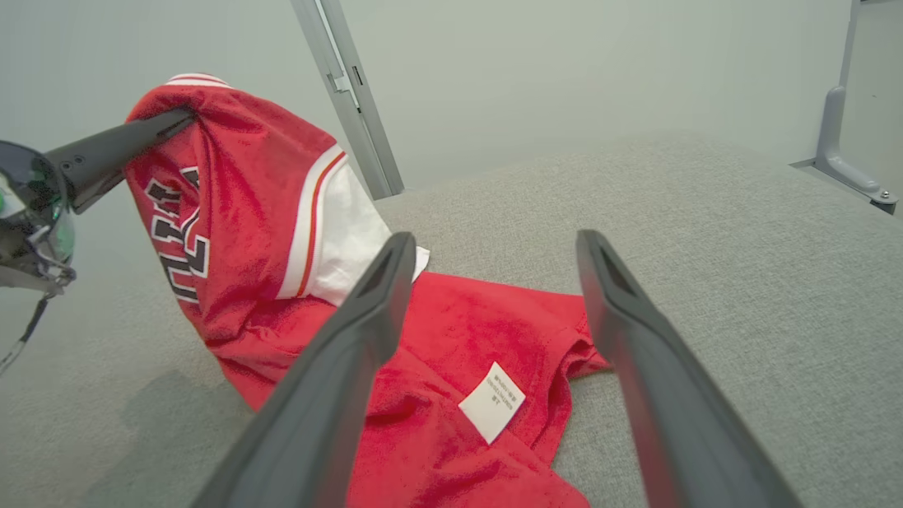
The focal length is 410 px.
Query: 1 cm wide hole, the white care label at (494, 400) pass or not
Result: No
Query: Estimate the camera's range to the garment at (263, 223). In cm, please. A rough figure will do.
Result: 25 cm
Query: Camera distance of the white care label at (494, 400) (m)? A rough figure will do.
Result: 0.22 m
